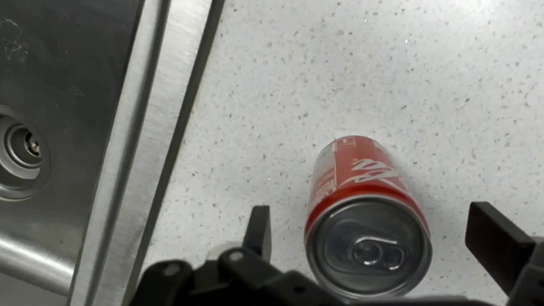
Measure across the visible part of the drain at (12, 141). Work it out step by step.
Actual span ≈ 10.0 cm
Edges: (12, 108), (12, 198)
Apparent span = 198 − 108 = 90 px
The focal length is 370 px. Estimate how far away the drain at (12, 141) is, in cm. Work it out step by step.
Depth = focal length × actual span ÷ apparent span = 370 × 10.0 ÷ 90 = 41.1 cm
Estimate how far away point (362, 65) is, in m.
0.240
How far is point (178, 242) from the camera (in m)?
0.282
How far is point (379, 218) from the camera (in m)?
0.156
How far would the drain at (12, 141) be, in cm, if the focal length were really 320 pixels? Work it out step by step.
Depth = focal length × actual span ÷ apparent span = 320 × 10.0 ÷ 90 = 35.6 cm
